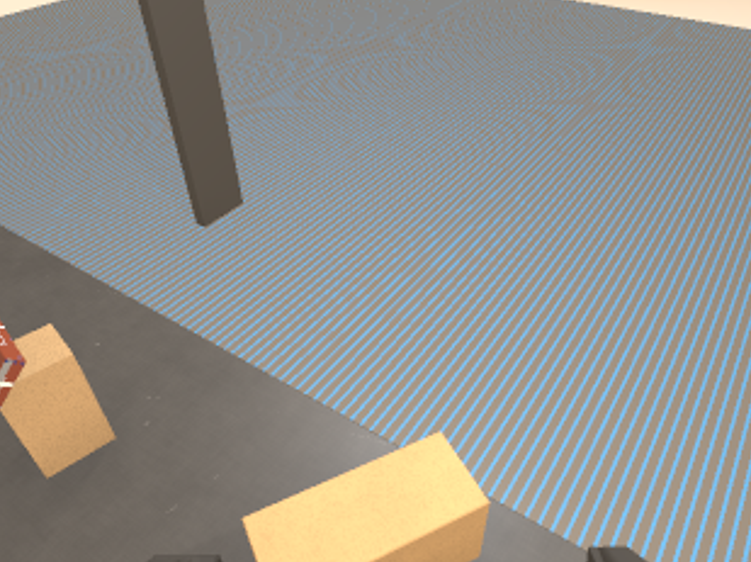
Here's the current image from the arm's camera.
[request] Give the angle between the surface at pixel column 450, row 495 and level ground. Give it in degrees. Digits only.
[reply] 0
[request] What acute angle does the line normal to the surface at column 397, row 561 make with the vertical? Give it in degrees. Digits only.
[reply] 89
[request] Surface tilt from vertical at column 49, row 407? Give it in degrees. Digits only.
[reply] 0
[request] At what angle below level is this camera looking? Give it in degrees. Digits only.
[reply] 40
